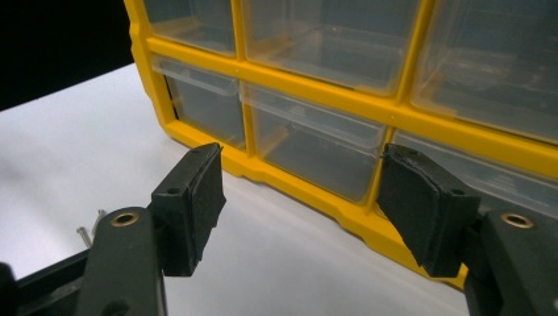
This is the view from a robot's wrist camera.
Query: What's the z-distance of the spot at pixel 431,170 from the camera? I need it in m. No need to be exact. Return JSON.
Result: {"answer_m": 0.08}
Query: how far away is the spot at pixel 424,246 from the camera in this shot
I need it in m. No need to be exact. Return JSON.
Result: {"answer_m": 0.08}
Query: camera to the spot at pixel 395,49 distance pls
I need it in m. No need to be exact. Return JSON.
Result: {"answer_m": 0.15}
Query: Let me check the distance from the spot at pixel 419,163 to the spot at pixel 395,49. I need it in m. No need to be exact. Return JSON.
Result: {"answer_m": 0.09}
Query: Nearer to camera: the spot at pixel 192,86, or the spot at pixel 419,163? Return JSON.
Result: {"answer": "spot at pixel 419,163"}
Query: How far does the camera sit from the spot at pixel 473,220? I need it in m. No need to be exact. Return JSON.
Result: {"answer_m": 0.07}
Query: Estimate how far from the lens the spot at pixel 159,115 is. I need it in m. No need to be exact. Return JSON.
Result: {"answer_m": 0.33}
